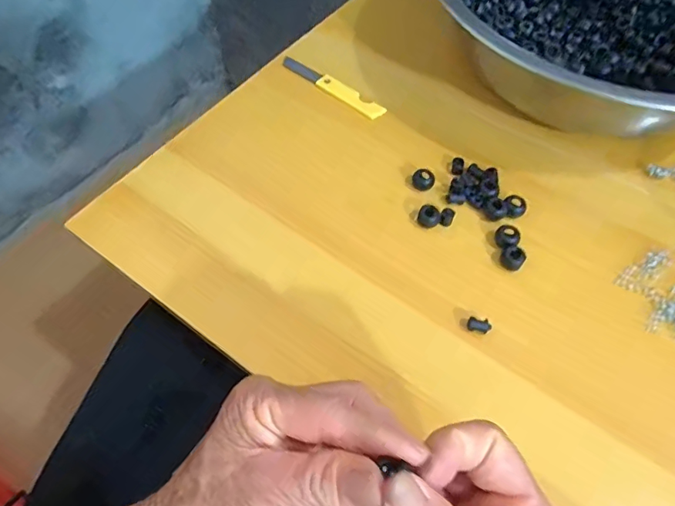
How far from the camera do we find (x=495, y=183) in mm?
376

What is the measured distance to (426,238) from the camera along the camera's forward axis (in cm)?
37.1

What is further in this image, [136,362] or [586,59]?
[586,59]

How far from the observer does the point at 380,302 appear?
0.369 m

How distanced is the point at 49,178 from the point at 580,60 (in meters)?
1.002

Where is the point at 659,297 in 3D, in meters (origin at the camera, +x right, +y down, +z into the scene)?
(0.223, 0.031, 0.330)

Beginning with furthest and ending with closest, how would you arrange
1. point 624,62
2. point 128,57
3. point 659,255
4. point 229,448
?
point 128,57 → point 624,62 → point 659,255 → point 229,448

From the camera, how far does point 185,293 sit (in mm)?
342

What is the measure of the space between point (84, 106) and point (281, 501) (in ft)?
3.306

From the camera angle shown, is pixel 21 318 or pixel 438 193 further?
pixel 21 318

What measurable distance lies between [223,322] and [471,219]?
202 mm

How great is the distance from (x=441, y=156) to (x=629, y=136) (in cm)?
16.0

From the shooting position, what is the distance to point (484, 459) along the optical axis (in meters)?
0.203

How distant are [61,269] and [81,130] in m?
0.293

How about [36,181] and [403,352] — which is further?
[36,181]

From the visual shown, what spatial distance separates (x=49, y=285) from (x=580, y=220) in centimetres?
95.9

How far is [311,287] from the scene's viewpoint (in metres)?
0.363

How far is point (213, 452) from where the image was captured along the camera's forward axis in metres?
0.208

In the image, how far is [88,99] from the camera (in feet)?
3.186

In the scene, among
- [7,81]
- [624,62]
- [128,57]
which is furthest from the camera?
[128,57]

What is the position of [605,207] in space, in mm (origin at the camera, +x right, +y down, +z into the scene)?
(208, -35, 371)

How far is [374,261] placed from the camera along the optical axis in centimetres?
37.0

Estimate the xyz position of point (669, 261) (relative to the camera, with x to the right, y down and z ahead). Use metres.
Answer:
(0.239, 0.006, 0.344)
